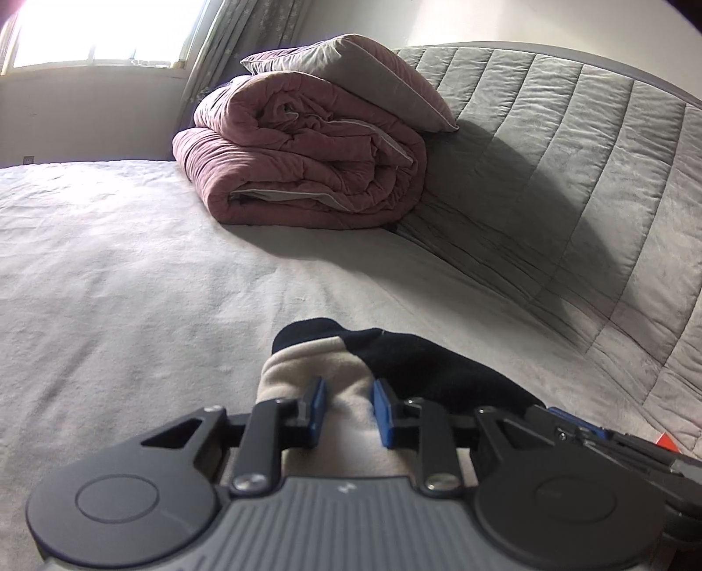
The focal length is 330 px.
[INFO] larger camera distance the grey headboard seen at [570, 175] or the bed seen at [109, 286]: grey headboard
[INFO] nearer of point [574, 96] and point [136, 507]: point [136, 507]
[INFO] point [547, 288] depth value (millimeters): 524
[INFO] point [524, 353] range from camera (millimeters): 401
